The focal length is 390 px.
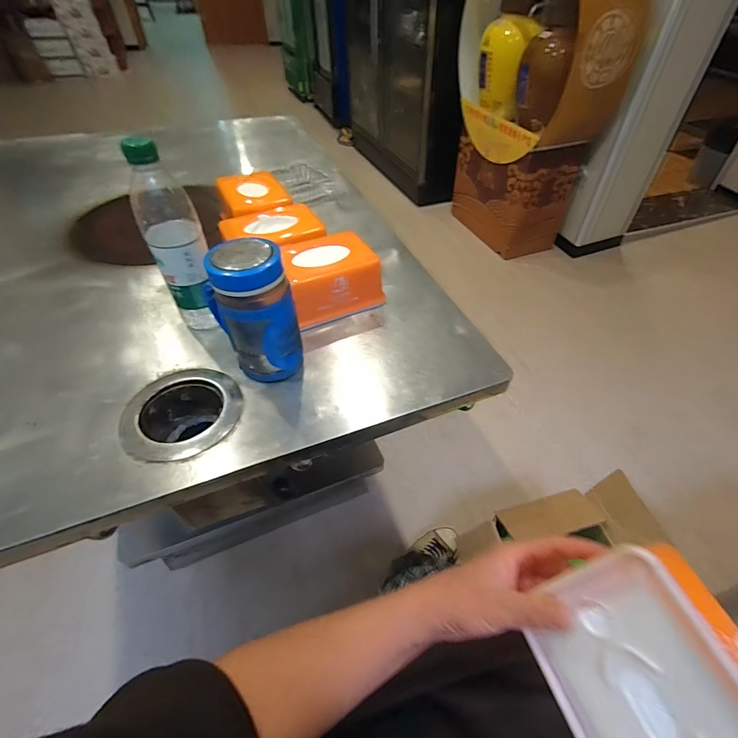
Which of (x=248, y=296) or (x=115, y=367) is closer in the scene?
(x=248, y=296)

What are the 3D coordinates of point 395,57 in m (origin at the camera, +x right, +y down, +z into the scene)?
(0.163, -1.795, 2.333)

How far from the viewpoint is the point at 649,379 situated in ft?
4.619

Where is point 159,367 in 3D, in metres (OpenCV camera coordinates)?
(-0.268, 0.000, 0.523)

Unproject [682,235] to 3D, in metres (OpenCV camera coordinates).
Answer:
(1.601, -0.678, 1.909)

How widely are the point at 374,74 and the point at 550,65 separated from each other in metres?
1.284

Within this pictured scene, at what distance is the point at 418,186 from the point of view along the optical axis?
93.86 inches

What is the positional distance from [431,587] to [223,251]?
37.2cm

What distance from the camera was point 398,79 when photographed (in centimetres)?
241.9

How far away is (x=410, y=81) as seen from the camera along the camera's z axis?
2424 millimetres

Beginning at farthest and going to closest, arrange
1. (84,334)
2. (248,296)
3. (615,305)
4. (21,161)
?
(615,305), (21,161), (84,334), (248,296)

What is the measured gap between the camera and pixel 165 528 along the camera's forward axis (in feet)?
2.826

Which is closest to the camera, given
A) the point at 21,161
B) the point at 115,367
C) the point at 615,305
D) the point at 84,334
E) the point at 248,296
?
the point at 248,296

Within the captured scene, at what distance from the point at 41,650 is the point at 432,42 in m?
2.571

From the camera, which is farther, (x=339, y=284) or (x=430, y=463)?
(x=430, y=463)

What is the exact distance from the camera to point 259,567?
99.9cm

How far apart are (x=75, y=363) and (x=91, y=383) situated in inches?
2.00

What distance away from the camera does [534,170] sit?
1665 mm

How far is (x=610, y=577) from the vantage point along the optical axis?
23.7 centimetres

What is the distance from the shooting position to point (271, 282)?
1.361 ft

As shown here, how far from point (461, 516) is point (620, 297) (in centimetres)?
131.8

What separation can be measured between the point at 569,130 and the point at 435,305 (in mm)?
1406

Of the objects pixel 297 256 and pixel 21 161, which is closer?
pixel 297 256
